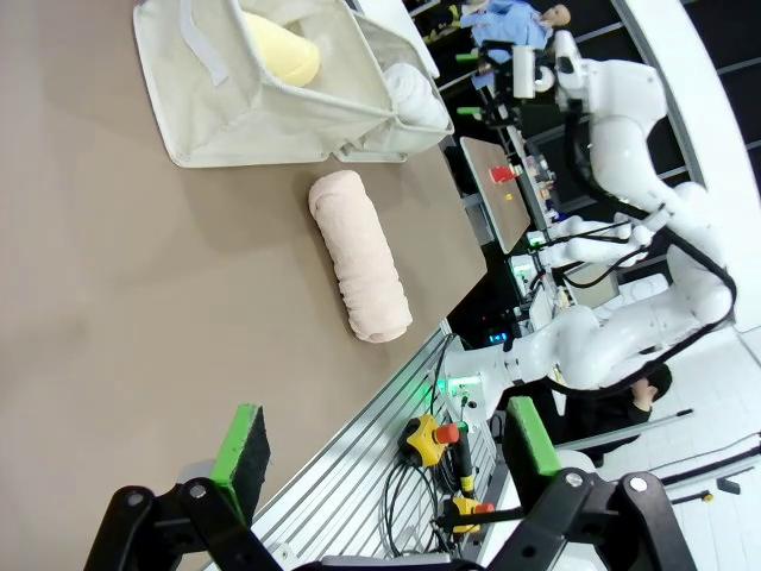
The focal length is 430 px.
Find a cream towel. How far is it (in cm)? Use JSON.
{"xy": [341, 208], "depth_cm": 50.6}
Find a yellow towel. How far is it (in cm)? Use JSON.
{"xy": [289, 54], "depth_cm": 47.5}
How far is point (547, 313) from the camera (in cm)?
238.1
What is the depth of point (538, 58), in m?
0.529
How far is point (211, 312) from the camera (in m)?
0.367
